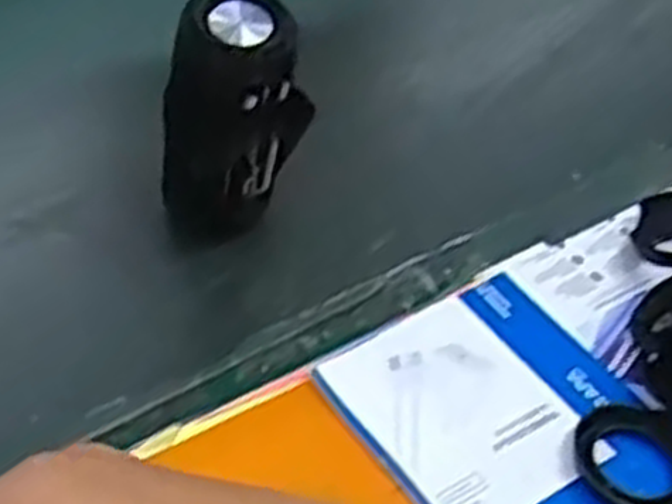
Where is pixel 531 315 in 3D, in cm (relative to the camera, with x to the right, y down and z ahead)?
(10.7, 3.5, 64.1)

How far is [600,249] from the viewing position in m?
0.688

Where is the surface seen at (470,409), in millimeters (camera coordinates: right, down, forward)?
(68, 81, 589)

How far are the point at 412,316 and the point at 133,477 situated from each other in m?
0.310

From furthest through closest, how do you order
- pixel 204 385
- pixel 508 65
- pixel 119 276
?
pixel 508 65 → pixel 119 276 → pixel 204 385

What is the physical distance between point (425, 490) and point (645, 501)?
0.336 feet

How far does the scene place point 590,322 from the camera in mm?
652

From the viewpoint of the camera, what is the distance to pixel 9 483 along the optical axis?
1.103 ft

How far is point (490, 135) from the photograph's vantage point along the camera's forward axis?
841mm

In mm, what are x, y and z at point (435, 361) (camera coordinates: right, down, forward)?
(52, 58, 608)

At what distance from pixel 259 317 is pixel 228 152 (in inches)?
3.76

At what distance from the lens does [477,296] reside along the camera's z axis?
2.104 ft

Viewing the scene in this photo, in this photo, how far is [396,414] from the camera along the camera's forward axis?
0.579m

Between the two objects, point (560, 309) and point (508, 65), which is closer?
point (560, 309)

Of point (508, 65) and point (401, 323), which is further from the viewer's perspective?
point (508, 65)

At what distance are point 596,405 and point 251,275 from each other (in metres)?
0.199

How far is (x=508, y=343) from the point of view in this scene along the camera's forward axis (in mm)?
625

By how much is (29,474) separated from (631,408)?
1.180 ft

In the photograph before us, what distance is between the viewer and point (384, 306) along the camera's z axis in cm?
63.3

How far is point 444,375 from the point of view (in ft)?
1.973

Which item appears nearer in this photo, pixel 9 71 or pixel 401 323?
pixel 401 323

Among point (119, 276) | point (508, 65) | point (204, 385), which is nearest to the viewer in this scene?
point (204, 385)

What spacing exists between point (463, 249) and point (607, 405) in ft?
0.406
